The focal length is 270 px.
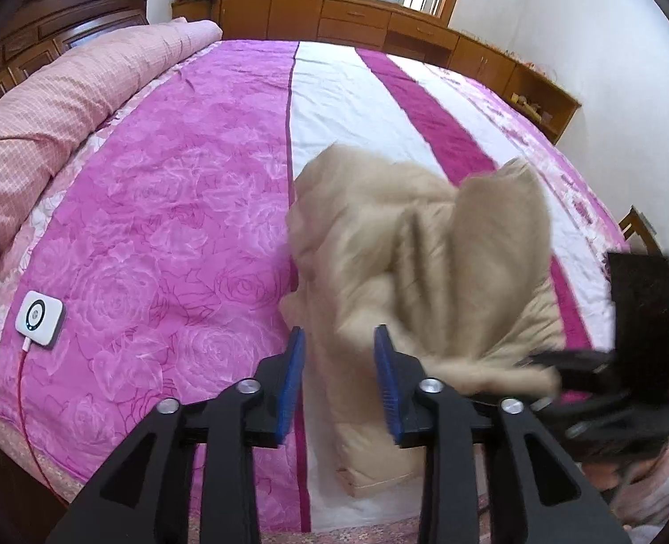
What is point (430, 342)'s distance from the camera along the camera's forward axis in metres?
0.150

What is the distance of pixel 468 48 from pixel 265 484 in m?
2.637

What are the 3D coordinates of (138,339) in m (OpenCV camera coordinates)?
(-0.190, 0.066, 0.210)

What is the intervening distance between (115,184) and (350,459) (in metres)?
0.479

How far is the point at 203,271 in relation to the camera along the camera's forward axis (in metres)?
0.271

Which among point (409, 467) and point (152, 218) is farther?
point (152, 218)

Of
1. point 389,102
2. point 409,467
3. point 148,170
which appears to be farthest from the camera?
point 389,102

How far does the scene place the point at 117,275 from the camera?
0.242m

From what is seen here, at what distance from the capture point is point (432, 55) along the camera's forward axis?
1656 mm

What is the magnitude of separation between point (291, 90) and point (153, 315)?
1.971 feet

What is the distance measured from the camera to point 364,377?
0.483ft

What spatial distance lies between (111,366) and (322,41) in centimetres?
223.9

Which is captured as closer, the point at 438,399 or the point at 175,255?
the point at 438,399

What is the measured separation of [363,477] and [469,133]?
0.767 metres

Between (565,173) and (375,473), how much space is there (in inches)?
42.23

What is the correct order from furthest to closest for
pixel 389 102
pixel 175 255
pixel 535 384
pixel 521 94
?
pixel 521 94
pixel 389 102
pixel 175 255
pixel 535 384

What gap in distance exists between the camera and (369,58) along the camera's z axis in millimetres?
973

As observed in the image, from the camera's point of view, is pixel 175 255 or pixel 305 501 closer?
pixel 305 501

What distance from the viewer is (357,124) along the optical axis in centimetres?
50.0

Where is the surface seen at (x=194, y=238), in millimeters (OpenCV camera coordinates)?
(-167, -40, 296)

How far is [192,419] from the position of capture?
0.066 m

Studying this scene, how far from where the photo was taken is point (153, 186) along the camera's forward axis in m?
0.330

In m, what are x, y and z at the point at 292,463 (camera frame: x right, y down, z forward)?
(-0.033, 0.149, 0.175)
